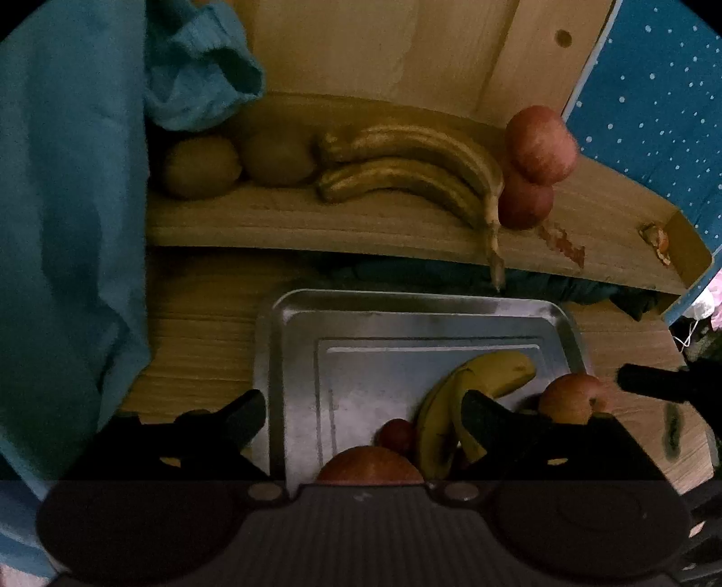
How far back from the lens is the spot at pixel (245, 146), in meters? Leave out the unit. 0.219
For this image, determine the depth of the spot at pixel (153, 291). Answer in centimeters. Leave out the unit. 24.8
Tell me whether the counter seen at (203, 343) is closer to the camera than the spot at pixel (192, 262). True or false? True.
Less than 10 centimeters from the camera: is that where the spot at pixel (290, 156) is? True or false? False.
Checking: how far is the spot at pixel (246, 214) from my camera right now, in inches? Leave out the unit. 9.0
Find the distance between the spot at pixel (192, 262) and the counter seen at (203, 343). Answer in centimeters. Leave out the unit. 8.5
